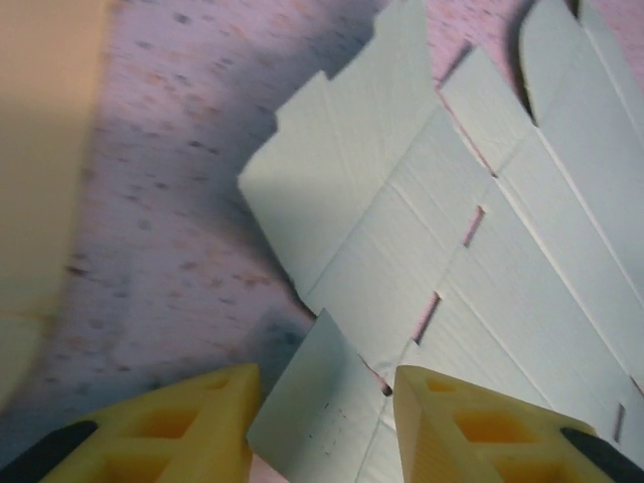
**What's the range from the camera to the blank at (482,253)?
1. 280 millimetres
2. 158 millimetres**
2

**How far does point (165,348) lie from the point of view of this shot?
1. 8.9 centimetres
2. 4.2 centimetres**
1

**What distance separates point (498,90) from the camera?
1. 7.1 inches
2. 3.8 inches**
1

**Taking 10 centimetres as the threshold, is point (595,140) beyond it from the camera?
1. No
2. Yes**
2

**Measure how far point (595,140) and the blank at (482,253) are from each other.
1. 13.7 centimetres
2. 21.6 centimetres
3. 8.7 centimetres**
1

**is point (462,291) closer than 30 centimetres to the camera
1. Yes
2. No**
1

